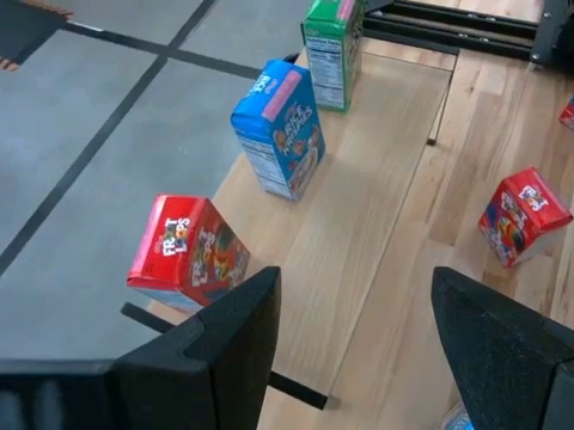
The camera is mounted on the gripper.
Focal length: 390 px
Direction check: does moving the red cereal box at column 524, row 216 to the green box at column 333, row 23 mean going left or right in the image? left
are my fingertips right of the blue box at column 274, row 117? yes
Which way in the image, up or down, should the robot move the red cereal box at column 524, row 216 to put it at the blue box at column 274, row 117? up
